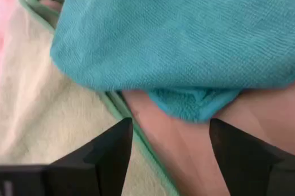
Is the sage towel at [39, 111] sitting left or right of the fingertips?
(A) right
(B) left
B
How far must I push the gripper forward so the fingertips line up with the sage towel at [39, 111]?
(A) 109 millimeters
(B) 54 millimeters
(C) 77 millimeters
C
